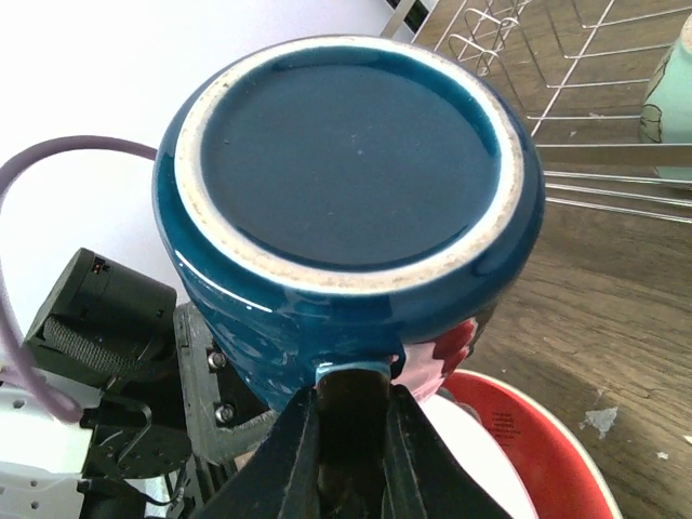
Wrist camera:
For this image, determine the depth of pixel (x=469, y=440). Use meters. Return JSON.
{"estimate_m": 0.220}
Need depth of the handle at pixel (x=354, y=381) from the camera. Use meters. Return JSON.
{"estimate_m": 0.078}
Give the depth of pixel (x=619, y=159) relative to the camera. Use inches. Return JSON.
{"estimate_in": 11.4}
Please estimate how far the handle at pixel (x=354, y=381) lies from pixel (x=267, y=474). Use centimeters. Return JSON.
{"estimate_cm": 2.4}
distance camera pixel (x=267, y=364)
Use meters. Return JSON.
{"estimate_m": 0.091}
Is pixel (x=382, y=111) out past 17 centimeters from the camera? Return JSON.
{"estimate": false}
